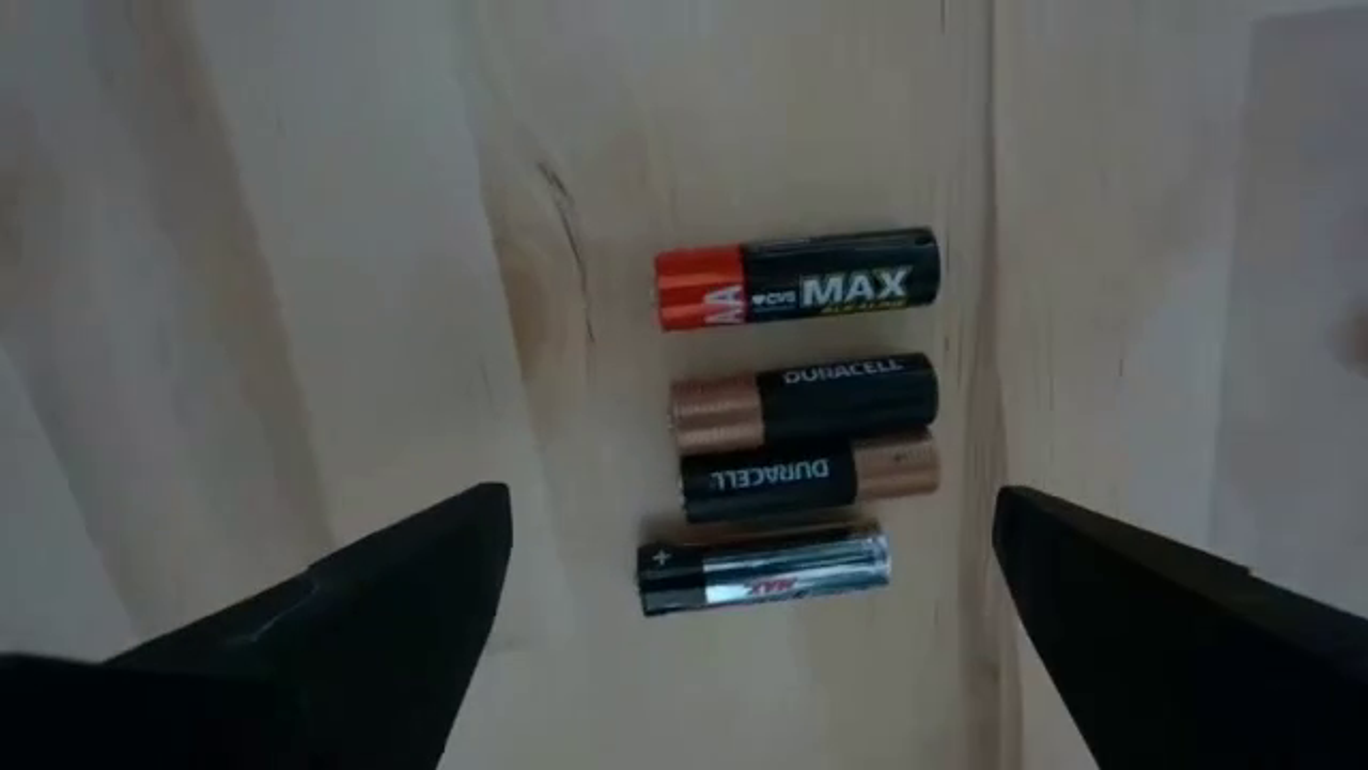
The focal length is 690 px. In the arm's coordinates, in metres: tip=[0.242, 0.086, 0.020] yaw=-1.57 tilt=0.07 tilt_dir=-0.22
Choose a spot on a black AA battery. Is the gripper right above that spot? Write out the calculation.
Black AA battery: at (828, 559)
Where the gripper would land: (745, 457)
Error right in the image ≈ 0.017 m
Error up in the image ≈ -0.022 m
Image right, in the arm's axes = (cos(yaw), sin(yaw)) = (cos(-1.57), sin(-1.57)) = (0.001, -1.000)
Image up, in the arm's axes = (-sin(yaw), cos(yaw)) = (1.000, 0.001)
Move = error right * image right + error up * image up = 0.017 * (0.001, -1.000) + (-0.022) * (1.000, 0.001) = (-0.022, -0.017) m
Goal = tip + move = (0.242, 0.086) + (-0.022, -0.017) = (0.220, 0.069) m
Length of the move = sqrt((-0.022)^2 + (-0.017)^2) = 0.028 m
Lined up (within 0.02 m)? 0.028 >= 0.02, so no
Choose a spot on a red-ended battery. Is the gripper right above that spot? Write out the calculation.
Red-ended battery: at (791, 279)
Where the gripper would land: (745, 457)
Error right in the image ≈ 0.007 m
Error up in the image ≈ 0.033 m
Image right, in the arm's axes = (cos(yaw), sin(yaw)) = (cos(-1.57), sin(-1.57)) = (0.001, -1.000)
Image up, in the arm's axes = (-sin(yaw), cos(yaw)) = (1.000, 0.001)
Move = error right * image right + error up * image up = 0.007 * (0.001, -1.000) + 0.033 * (1.000, 0.001) = (0.033, -0.007) m
Goal = tip + move = (0.242, 0.086) + (0.033, -0.007) = (0.275, 0.079) m
Length of the move = sqrt(0.033^2 + (-0.007)^2) = 0.034 m
Lined up (within 0.02 m)? 0.034 >= 0.02, so no
